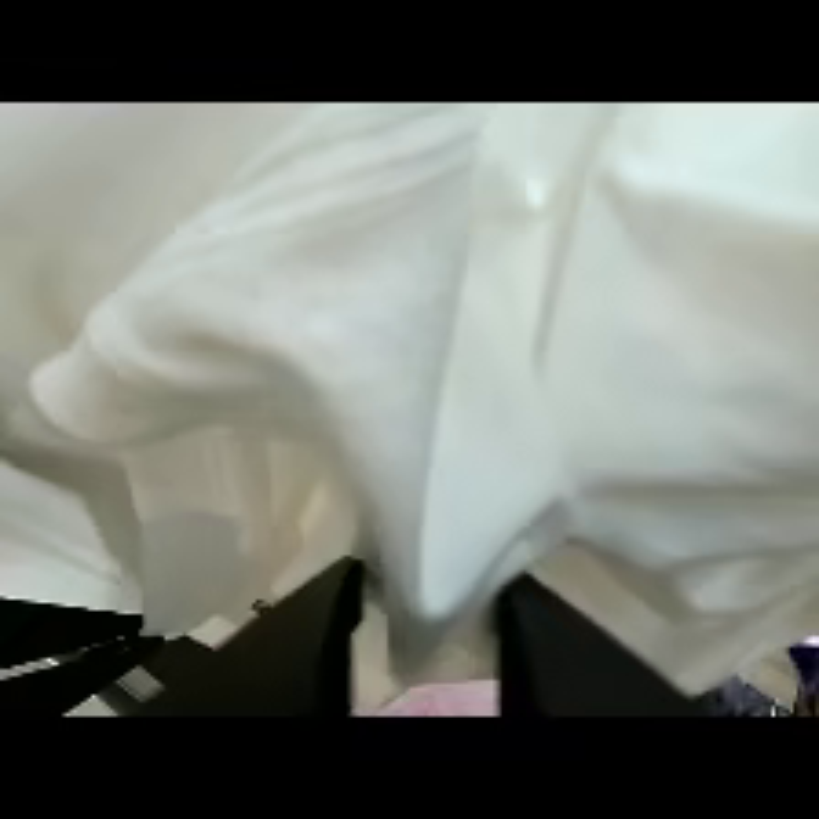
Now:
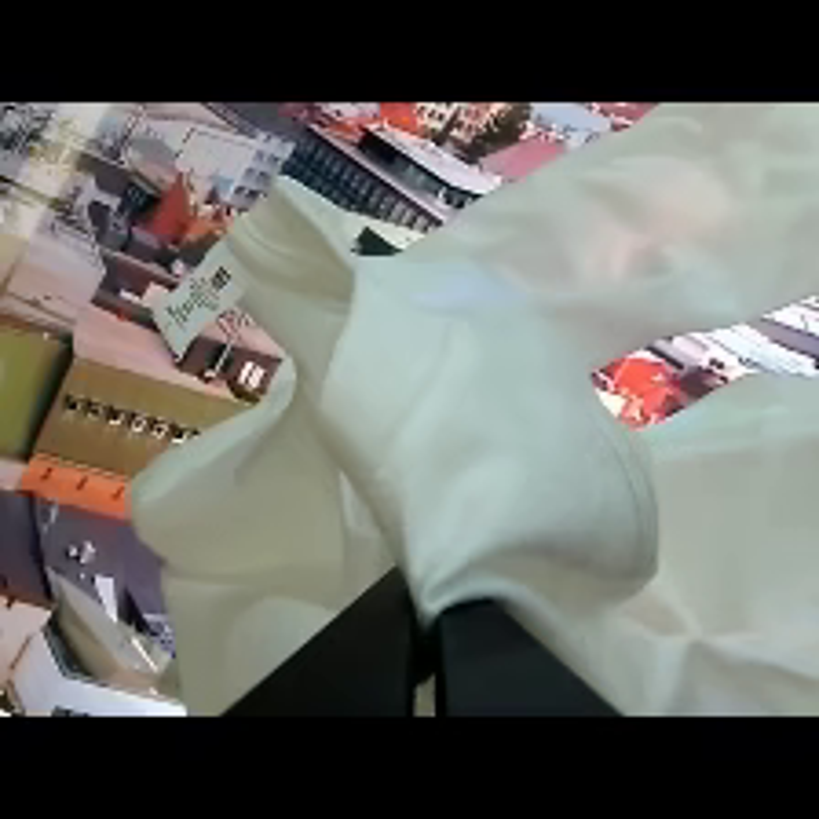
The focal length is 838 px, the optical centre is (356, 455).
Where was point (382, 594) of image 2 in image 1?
on the gripper
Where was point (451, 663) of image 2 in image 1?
on the gripper
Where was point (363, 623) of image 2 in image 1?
on the gripper
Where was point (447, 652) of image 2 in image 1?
on the gripper
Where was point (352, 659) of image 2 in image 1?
on the gripper
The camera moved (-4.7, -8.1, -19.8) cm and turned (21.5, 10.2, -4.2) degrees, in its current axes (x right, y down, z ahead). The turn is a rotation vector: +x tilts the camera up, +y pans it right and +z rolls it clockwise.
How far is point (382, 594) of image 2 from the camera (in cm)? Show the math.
Match in image 1: it moves with the camera, so can't triangulate
Depth ≈ 14.4 cm
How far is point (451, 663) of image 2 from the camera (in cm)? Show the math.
Match in image 1: it moves with the camera, so can't triangulate
Depth ≈ 12.1 cm
